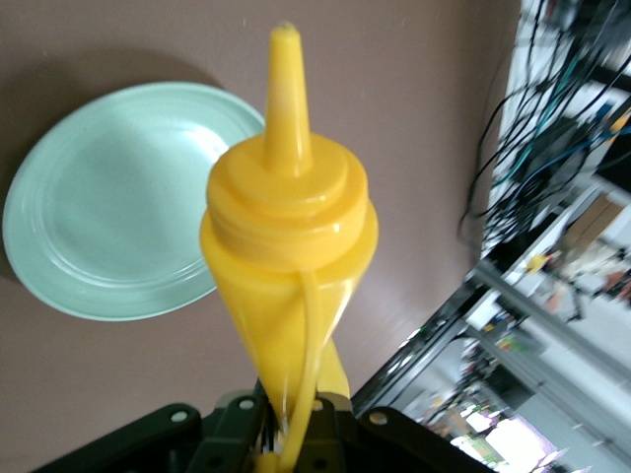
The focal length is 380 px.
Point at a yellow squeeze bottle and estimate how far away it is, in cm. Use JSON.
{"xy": [290, 221], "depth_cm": 9.6}
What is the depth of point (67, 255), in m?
0.260
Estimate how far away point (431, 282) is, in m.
0.897
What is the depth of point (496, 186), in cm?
78.3
